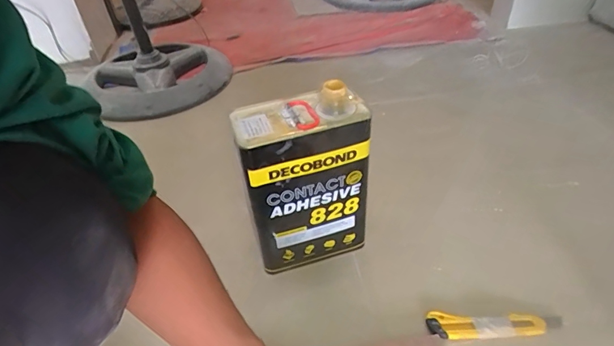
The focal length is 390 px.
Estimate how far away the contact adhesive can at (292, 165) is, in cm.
54.0
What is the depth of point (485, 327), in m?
0.488
